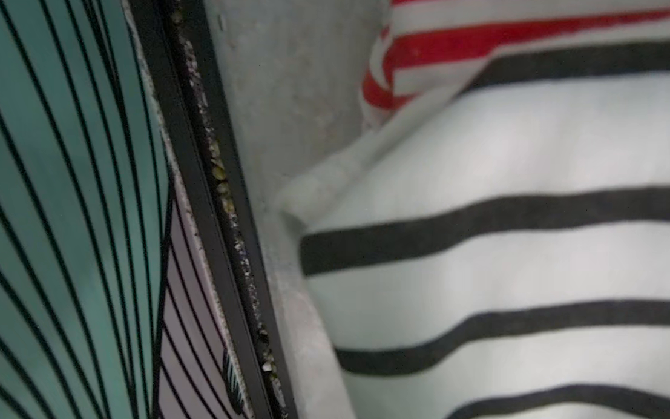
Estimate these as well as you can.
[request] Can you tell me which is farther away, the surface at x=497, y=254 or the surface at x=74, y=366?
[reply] The surface at x=74, y=366.
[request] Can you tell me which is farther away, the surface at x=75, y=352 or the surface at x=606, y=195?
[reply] The surface at x=75, y=352.
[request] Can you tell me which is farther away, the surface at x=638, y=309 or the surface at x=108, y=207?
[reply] The surface at x=108, y=207.
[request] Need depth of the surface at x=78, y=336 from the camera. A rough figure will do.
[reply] Around 121 millimeters.
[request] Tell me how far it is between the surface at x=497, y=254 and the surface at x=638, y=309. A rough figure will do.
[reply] Around 28 millimeters.
